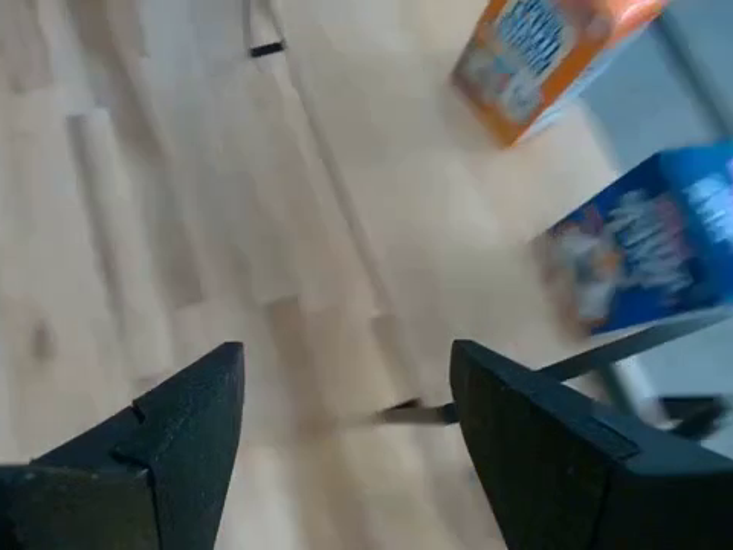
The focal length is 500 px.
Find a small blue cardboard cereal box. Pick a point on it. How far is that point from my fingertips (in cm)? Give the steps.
Where the fingertips would meet: at (354, 360), depth ≈ 10.9 cm
Small blue cardboard cereal box: at (669, 249), depth ≈ 22.8 cm
Forward = object depth - fingertip depth = 22.8 - 10.9 = 11.9 cm
Right of the fingertips ≈ 15.8 cm
Down from the fingertips ≈ -3.0 cm
Distance = sqrt(forward^2 + right^2 + down^2) = sqrt(11.9^2 + 15.8^2 + (-3.0)^2) = 20.0 cm
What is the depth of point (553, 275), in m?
0.32
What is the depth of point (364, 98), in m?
0.36
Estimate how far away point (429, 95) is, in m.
0.36
